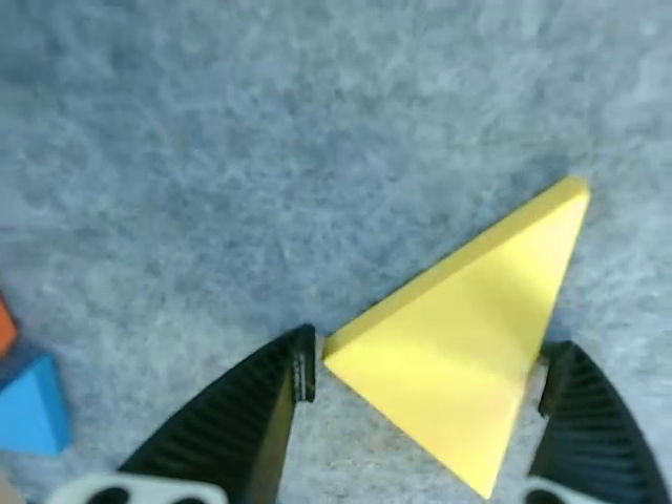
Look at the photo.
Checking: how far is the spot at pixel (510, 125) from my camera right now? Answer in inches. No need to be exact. 4 inches.
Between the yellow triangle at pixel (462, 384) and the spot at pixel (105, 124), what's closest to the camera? The spot at pixel (105, 124).
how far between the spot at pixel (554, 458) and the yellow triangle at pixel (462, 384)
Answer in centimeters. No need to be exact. 4 centimeters.
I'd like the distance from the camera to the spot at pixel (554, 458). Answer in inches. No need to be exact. 3 inches.
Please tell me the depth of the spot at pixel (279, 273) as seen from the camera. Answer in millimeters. 110 millimeters.
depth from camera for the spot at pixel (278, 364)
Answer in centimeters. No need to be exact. 10 centimeters.
